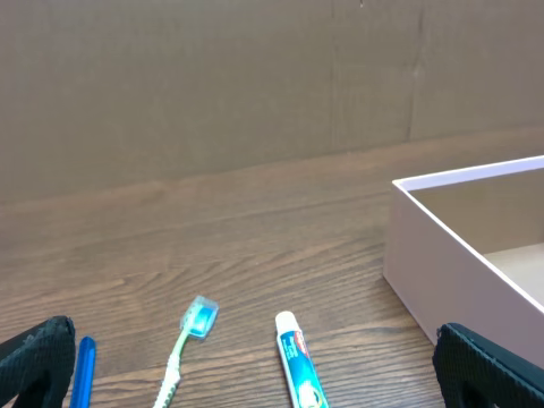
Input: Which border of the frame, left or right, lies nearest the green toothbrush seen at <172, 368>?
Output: Left.
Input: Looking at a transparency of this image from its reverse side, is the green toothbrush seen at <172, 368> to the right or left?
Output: Right.
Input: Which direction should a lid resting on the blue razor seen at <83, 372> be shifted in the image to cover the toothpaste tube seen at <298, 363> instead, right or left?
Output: Right.
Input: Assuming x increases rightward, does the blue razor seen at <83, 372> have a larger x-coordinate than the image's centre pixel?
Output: No.
